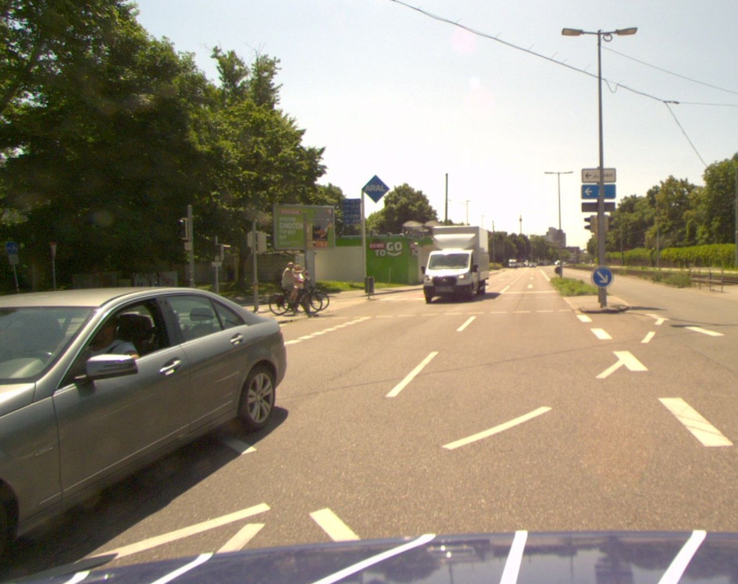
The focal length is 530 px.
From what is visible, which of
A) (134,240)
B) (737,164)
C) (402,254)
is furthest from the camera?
(737,164)

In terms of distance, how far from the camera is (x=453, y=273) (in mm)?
21415

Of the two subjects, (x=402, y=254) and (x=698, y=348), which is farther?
(x=402, y=254)

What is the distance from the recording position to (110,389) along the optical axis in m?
3.83

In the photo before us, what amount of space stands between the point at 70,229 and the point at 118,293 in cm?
456

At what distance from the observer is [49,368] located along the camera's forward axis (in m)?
5.07

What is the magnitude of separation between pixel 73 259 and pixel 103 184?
378 centimetres

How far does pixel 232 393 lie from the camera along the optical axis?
5240 mm

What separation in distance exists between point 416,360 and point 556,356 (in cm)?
244

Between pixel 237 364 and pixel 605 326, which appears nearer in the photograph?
pixel 237 364

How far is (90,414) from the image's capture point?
3880 mm

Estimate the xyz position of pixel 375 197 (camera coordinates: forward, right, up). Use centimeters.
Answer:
(3926, 95, 684)

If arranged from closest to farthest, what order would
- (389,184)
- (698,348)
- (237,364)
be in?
(237,364), (698,348), (389,184)

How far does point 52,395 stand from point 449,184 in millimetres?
51739

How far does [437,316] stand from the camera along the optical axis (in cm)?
1669

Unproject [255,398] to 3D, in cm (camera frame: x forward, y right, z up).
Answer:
(557, -96, -100)

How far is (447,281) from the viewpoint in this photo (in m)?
21.1

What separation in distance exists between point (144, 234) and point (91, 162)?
409cm

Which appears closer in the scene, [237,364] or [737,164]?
[237,364]

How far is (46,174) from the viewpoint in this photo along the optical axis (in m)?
30.3

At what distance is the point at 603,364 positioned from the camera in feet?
25.1

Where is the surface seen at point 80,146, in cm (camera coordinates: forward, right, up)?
(3048, -1310, 713)

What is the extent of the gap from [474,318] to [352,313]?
5645 millimetres
